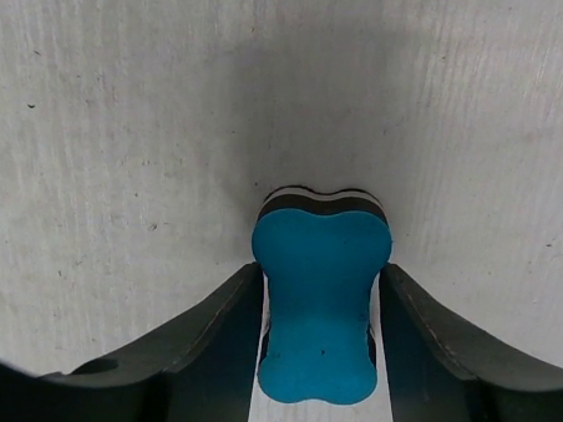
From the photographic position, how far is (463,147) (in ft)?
0.47

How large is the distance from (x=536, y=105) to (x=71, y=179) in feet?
0.47

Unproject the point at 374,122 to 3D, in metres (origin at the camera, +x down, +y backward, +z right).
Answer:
(-0.026, -0.143, 0.028)

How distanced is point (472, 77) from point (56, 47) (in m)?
0.12

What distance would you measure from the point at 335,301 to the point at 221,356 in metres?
0.06

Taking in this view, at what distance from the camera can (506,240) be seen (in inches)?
6.06

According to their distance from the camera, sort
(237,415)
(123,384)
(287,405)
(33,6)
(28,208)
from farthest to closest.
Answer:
(287,405)
(28,208)
(33,6)
(237,415)
(123,384)

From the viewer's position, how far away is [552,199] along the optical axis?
148 millimetres

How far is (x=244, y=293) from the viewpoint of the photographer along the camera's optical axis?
4.89 inches

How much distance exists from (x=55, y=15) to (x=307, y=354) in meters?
0.12

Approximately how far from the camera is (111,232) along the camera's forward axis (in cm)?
16.5

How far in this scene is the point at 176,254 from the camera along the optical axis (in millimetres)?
167

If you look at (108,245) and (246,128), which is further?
(108,245)

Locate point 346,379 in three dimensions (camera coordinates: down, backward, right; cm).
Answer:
(5.5, -15.6, 2.1)

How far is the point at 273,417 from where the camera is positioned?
195 millimetres

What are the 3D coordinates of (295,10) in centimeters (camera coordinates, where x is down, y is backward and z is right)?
(-5.5, -13.3, 0.4)

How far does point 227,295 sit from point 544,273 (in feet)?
0.36

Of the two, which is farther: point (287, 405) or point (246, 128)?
point (287, 405)

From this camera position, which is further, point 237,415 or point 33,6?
point 33,6

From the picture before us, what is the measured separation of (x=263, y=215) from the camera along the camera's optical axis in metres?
0.14

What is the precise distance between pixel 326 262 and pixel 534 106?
3.03 inches

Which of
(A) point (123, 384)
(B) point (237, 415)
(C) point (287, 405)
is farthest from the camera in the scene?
(C) point (287, 405)

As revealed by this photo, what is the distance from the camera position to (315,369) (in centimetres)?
15.5
